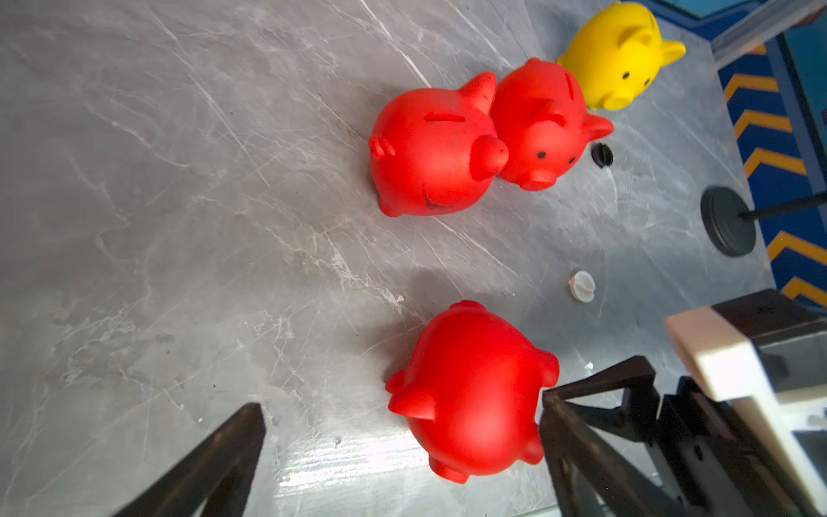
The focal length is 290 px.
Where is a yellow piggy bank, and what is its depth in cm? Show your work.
Position in the image: (618, 52)
Edges: (588, 22), (646, 87)
Apparent span = sqrt((646 - 588)^2 + (87 - 22)^2) = 87 px
Actual span ≈ 10.8 cm
Distance from the camera = focal length * actual span / apparent span = 290 * 10.8 / 87 = 36.0 cm
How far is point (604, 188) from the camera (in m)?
0.42
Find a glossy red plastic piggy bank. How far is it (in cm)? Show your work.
Position in the image: (437, 151)
Edges: (371, 158), (496, 138)
Apparent span = sqrt((496 - 371)^2 + (158 - 138)^2) = 127 px
Actual span ≈ 9.8 cm
Distance from the camera = focal length * actual span / apparent span = 290 * 9.8 / 127 = 22.4 cm
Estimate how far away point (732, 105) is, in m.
0.63
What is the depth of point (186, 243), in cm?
23.7
